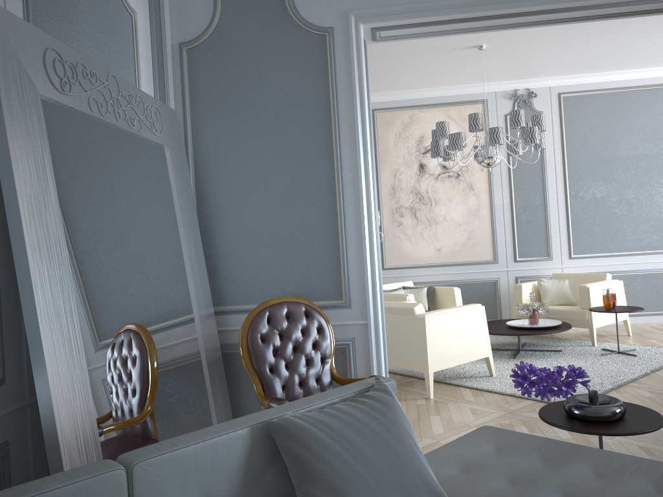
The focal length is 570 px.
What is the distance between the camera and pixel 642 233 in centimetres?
624

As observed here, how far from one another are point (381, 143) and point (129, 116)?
447 centimetres

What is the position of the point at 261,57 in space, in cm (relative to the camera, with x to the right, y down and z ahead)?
(-37, -94, 298)

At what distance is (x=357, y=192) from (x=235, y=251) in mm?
704

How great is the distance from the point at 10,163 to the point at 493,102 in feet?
18.8

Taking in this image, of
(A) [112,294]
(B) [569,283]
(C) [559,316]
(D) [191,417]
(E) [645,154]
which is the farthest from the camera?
(E) [645,154]

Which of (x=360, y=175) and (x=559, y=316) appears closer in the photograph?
(x=360, y=175)

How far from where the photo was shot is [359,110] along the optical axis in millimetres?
2938

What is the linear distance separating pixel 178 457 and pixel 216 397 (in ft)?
5.31

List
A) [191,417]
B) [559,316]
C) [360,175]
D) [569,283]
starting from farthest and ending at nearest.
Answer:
[569,283]
[559,316]
[360,175]
[191,417]

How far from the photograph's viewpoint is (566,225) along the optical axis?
249 inches

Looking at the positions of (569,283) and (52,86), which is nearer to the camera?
(52,86)

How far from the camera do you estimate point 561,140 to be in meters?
6.34

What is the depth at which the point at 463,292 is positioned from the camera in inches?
254

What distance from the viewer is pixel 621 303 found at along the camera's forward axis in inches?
217

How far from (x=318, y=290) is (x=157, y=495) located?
73.1 inches

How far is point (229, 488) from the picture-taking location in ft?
4.08

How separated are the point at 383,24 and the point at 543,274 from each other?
4252 millimetres

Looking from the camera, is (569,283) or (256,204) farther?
(569,283)

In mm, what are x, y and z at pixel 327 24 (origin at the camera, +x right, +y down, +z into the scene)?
(-18, -1100, 2947)

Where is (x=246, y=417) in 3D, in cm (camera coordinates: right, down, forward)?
(-20, 42, 135)

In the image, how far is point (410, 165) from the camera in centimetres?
651

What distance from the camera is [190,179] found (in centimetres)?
301
